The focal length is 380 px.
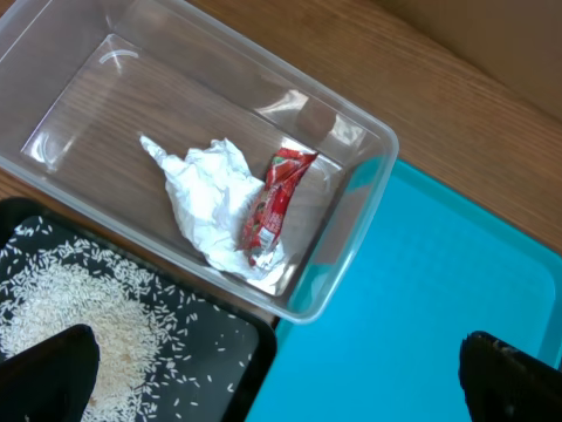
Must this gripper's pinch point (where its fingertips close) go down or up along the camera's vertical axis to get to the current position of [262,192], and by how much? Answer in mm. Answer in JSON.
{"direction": "up", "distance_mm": 52}

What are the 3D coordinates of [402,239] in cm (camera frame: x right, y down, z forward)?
(13.4, 3.2, 42.0)

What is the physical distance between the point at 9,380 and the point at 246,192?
0.30 m

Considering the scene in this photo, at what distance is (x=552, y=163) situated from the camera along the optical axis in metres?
0.48

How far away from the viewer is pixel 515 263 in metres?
0.44

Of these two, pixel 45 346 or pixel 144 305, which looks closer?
pixel 45 346

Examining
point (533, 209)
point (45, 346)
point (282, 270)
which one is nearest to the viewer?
point (45, 346)

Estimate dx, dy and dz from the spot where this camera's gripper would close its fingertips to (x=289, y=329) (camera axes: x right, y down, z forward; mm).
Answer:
(10, 84, 284)

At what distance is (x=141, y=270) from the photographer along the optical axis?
1.183 feet

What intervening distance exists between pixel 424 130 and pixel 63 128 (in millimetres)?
392

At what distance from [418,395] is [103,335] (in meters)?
0.32

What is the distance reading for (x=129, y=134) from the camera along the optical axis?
1.249ft

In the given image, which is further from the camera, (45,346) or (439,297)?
(439,297)

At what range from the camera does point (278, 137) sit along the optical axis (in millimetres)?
408

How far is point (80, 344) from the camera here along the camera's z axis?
87 millimetres

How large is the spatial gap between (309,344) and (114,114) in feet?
0.99

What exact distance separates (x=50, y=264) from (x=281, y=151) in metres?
0.25

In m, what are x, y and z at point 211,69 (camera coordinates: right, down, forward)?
(-0.068, -0.137, 0.370)

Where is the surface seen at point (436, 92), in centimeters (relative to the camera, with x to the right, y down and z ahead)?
(19.1, -14.6, 46.5)

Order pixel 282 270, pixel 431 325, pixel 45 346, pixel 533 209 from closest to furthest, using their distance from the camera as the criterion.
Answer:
1. pixel 45 346
2. pixel 282 270
3. pixel 431 325
4. pixel 533 209

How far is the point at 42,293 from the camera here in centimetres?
34.1

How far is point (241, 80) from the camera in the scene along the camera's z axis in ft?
1.19

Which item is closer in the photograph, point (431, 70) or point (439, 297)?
point (439, 297)

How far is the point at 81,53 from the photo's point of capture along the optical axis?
367 mm

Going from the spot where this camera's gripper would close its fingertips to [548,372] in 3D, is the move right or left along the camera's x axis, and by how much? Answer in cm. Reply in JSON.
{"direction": "right", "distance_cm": 5.1}

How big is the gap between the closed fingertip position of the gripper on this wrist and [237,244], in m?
0.26

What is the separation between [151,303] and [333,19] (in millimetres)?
377
